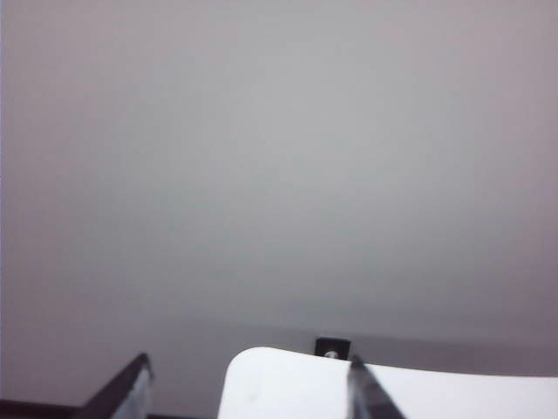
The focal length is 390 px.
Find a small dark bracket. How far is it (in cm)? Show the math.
Pixel: (333, 347)
Endpoints: (315, 345), (349, 350)
Span in pixels = √((349 - 315)² + (350 - 345)²) = 34 px
Actual span ≈ 8.8 cm
Distance from the camera = focal length × actual span / span in pixels = 390 × 8.8 / 34 = 100.9 cm
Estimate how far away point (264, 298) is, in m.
0.962
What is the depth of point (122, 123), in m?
0.780
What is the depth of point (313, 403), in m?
0.509
